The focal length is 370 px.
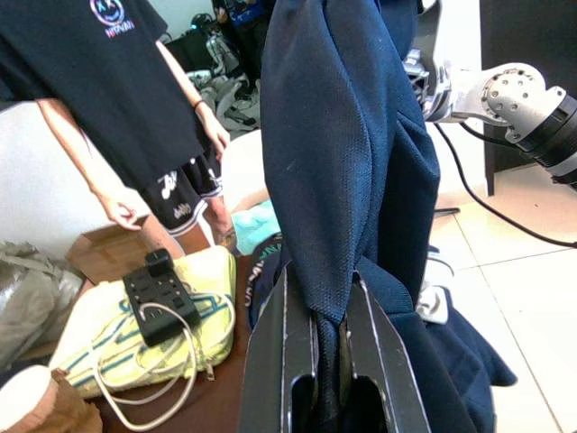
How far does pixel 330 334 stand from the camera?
0.08 meters

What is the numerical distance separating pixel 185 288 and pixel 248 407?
26.31 inches

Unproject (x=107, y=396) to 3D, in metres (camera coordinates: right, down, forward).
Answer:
(-0.291, 0.286, 0.576)

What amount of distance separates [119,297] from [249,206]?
0.41 metres

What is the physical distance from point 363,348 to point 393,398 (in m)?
0.01

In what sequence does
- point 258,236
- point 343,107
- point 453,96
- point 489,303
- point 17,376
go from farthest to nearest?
point 489,303, point 258,236, point 17,376, point 453,96, point 343,107

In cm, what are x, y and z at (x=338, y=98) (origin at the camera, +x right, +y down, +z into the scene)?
(1.3, -3.2, 9.9)

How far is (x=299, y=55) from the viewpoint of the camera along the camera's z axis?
115 mm

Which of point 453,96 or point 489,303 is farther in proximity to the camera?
point 489,303

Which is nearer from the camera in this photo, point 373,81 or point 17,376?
point 373,81

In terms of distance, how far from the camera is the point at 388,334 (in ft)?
0.24

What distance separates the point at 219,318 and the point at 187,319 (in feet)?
0.18

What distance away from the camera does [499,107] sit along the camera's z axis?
34.3 cm

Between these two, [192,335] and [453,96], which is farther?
[192,335]

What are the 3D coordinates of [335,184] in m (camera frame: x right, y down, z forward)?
(0.011, -0.008, 0.090)

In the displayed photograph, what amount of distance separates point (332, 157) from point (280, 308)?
4.0 cm

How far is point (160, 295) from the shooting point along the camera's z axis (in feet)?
2.13

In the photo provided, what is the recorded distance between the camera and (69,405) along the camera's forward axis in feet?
1.71

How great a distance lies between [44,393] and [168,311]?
193mm

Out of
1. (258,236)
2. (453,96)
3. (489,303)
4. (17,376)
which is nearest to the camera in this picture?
(453,96)

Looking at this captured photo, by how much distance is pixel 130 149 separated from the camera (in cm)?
100.8

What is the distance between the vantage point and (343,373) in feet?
0.24

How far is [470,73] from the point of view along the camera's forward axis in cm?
35.9
